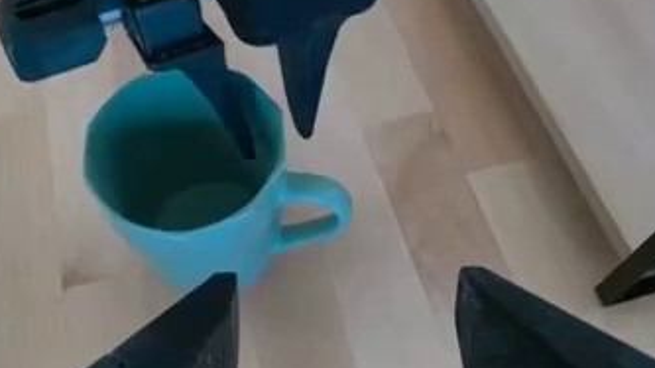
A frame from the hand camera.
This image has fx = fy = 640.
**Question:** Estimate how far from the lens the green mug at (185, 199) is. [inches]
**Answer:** 14.0in

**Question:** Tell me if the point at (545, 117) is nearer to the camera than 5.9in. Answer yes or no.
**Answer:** No

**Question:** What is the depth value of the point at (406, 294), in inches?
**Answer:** 13.3in

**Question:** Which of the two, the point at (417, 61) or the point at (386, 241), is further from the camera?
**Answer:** The point at (417, 61)

